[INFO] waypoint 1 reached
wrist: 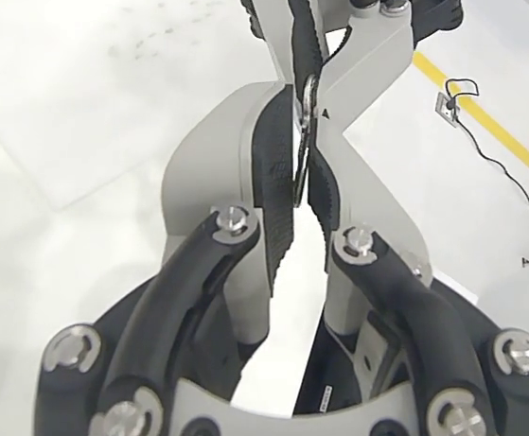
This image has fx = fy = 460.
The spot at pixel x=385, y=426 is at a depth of 6.8 cm.
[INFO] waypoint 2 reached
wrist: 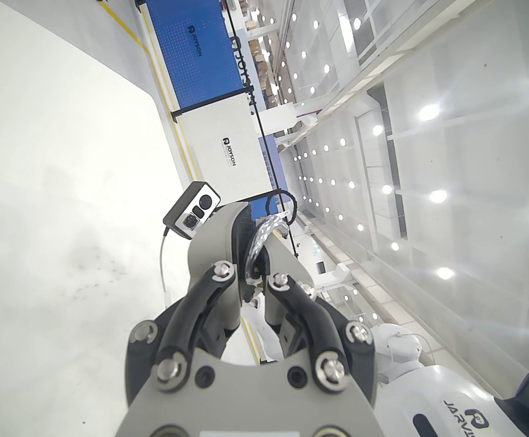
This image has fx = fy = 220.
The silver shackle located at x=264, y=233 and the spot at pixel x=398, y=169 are 565.7 cm apart.
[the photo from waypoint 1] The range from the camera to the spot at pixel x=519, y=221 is 179.1 cm.
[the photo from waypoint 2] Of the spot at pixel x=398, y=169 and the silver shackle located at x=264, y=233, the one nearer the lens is the silver shackle located at x=264, y=233.
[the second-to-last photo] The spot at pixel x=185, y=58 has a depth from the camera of 34.0 cm.
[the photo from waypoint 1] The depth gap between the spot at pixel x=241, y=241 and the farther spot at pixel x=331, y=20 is 8.1 cm.
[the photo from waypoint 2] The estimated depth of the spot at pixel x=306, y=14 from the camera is 508.4 cm.
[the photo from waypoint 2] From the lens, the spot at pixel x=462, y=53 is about 302.5 cm away.
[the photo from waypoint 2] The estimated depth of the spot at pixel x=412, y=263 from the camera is 508.8 cm.
